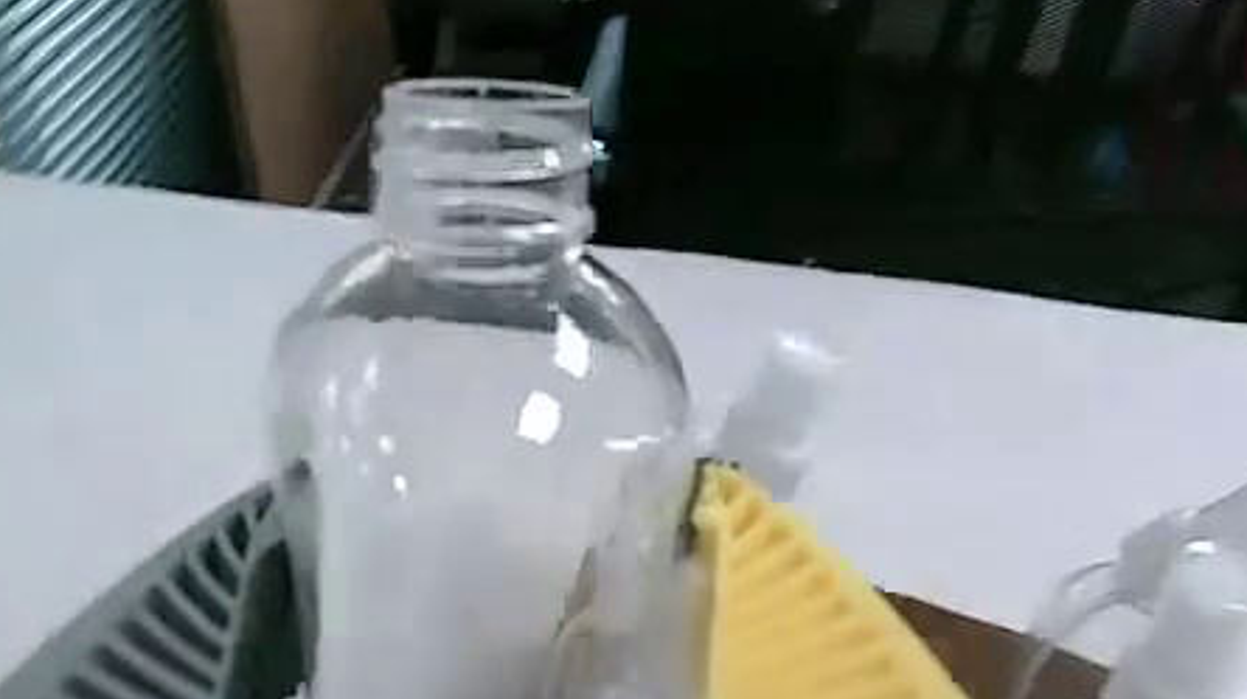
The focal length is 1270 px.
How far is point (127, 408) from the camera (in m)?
0.404
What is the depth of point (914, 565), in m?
0.385
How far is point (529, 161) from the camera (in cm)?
11.0
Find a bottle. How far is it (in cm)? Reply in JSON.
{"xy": [473, 385], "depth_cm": 11.2}
